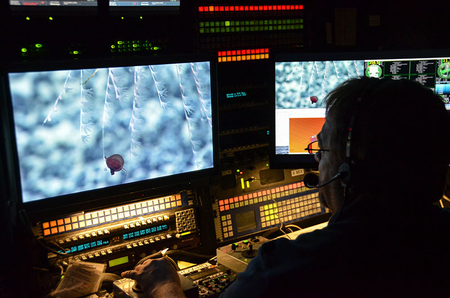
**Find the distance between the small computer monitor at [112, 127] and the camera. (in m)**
1.652 m.

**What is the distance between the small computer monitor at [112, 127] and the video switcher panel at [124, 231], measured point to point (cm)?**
27.9 cm.

